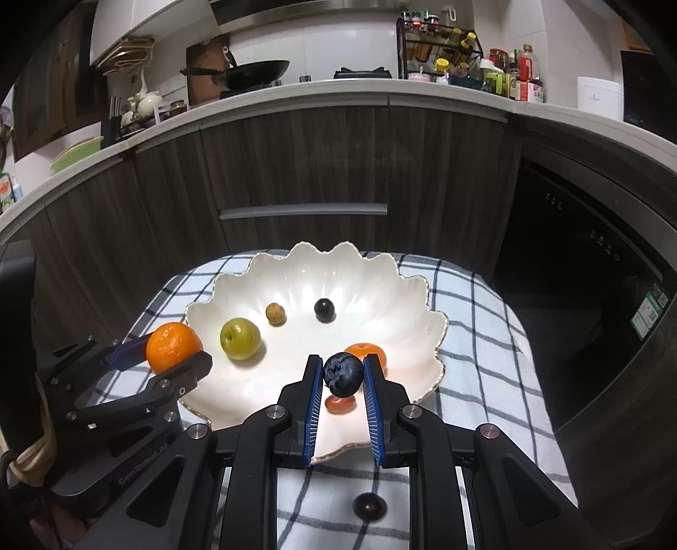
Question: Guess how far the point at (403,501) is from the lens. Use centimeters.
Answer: It's about 16.6 cm away.

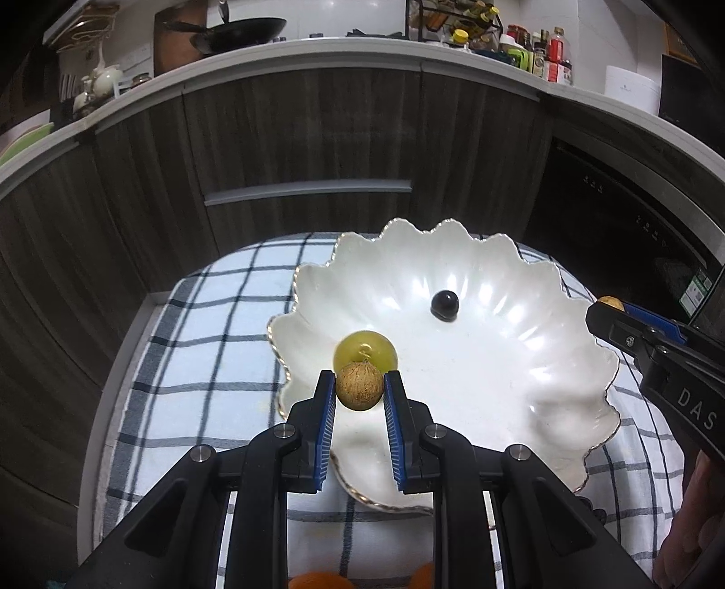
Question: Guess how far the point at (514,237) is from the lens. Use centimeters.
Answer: It's about 82.4 cm away.

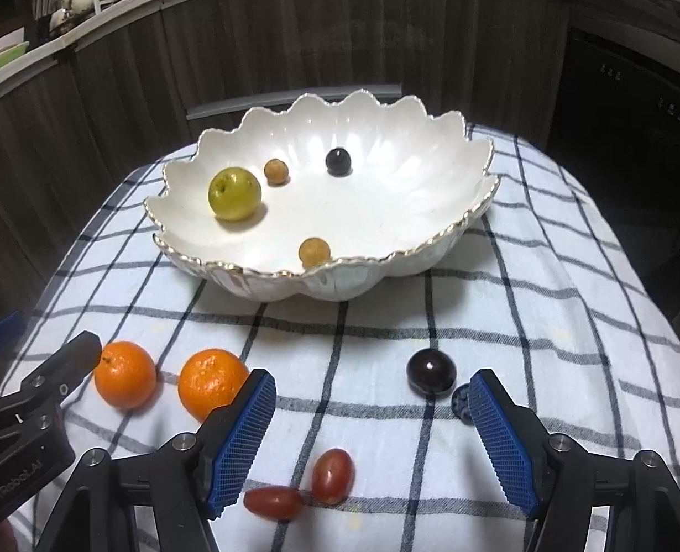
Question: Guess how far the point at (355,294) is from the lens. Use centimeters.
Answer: It's about 19.8 cm away.

